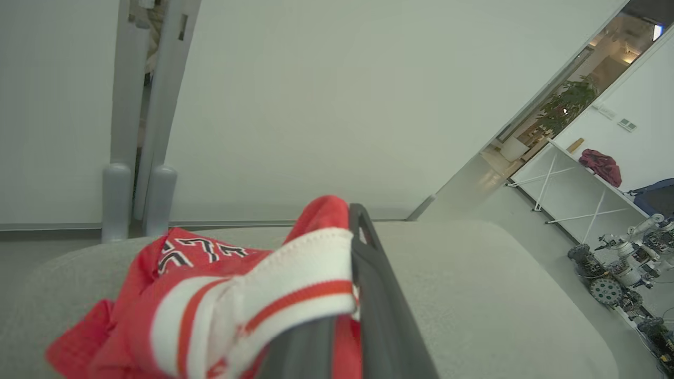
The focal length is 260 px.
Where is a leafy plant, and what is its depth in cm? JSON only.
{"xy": [567, 103], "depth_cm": 325.6}
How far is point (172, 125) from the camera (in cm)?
44.2
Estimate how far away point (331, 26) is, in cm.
43.4
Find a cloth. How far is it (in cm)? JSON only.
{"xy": [600, 162], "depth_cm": 264.4}
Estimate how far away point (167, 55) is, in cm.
36.8
